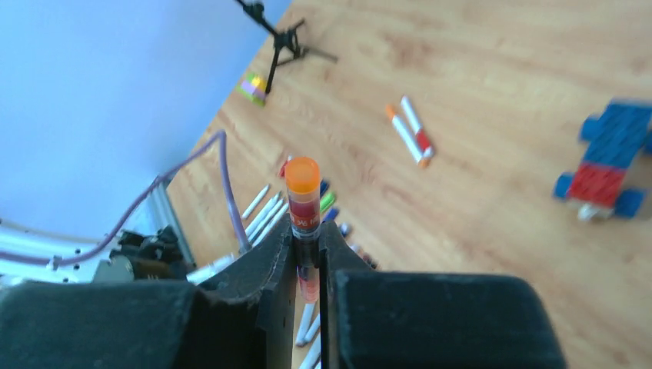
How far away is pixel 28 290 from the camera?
0.112 ft

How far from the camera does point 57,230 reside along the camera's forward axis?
0.863 metres

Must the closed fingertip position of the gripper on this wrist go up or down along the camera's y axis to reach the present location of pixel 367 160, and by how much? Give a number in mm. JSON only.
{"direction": "up", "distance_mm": 52}

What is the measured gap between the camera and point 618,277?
0.950ft

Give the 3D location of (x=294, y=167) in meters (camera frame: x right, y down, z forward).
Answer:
(-0.008, -0.004, 0.092)

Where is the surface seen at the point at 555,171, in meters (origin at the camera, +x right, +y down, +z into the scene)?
(0.246, -0.011, 0.345)

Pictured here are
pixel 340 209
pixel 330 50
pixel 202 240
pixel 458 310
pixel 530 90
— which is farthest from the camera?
pixel 202 240

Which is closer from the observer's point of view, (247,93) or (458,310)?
(458,310)

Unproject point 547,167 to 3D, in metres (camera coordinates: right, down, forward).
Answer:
(0.242, -0.017, 0.352)

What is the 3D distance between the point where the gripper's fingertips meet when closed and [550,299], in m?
0.293

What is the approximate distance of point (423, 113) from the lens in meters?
0.470

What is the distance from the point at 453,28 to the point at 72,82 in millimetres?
775

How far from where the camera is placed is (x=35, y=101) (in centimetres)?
69.9

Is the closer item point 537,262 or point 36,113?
point 537,262

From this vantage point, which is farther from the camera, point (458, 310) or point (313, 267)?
point (313, 267)

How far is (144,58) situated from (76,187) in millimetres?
375

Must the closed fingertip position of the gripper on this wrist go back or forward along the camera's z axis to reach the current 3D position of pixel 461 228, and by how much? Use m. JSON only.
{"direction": "forward", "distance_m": 0.235}

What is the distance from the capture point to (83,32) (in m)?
0.681

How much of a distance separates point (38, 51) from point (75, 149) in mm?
226

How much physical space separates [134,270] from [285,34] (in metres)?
0.504

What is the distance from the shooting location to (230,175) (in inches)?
28.00

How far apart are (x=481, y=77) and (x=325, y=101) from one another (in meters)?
0.268

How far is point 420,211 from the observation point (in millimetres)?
423

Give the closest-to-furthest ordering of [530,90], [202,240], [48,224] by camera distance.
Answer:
[530,90] → [202,240] → [48,224]

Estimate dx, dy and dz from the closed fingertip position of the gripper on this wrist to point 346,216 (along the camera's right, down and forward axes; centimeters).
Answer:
(4.1, 3.2, 34.2)

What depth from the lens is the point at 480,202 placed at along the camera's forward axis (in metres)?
0.382

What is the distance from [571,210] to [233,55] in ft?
2.650
